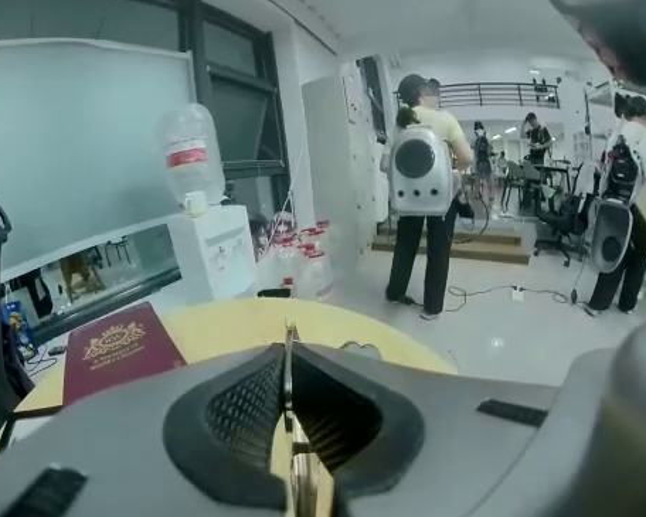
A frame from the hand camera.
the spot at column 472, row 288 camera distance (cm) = 163.3
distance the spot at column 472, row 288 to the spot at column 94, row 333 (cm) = 211.1
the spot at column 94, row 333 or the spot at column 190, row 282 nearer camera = spot at column 94, row 333
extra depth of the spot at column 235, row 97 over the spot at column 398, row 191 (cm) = 39.9
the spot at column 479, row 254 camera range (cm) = 198.6
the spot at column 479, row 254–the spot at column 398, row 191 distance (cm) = 153.7
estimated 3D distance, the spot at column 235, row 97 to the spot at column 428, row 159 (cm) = 161.1
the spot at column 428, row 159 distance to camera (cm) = 93.3
